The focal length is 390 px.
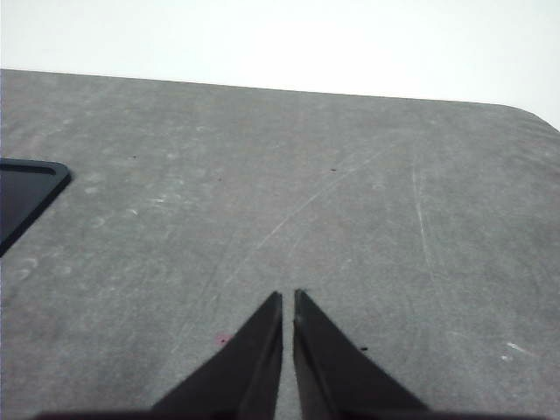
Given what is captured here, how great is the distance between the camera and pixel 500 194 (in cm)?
44.2

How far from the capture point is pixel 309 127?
568mm

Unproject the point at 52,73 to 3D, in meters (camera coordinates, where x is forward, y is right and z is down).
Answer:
(0.671, -0.397, -0.228)

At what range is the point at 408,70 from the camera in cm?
68.3

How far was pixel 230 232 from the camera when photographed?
348mm

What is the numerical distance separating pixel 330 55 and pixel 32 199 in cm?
50.0

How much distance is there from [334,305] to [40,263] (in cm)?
22.0

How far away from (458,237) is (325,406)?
1.096ft

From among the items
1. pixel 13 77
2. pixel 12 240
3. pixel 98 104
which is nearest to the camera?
pixel 12 240

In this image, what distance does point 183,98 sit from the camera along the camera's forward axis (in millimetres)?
621

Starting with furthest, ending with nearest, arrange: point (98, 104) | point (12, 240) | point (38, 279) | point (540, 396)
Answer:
point (98, 104) → point (12, 240) → point (38, 279) → point (540, 396)

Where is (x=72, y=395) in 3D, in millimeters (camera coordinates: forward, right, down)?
(216, -117, 102)

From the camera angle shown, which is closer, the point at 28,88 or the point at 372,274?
the point at 372,274

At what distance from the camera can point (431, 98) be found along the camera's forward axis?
711mm

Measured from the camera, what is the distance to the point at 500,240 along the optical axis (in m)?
0.369

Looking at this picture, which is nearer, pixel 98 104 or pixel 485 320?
pixel 485 320

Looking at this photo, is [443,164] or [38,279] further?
[443,164]

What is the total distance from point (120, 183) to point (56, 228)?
0.276 ft

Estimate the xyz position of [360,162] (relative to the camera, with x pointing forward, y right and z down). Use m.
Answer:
(0.484, 0.090, -0.057)

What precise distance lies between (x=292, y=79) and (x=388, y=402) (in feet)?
2.211

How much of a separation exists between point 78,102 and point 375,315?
0.517 m

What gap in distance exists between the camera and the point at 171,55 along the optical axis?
0.667 metres

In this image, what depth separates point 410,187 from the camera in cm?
44.0
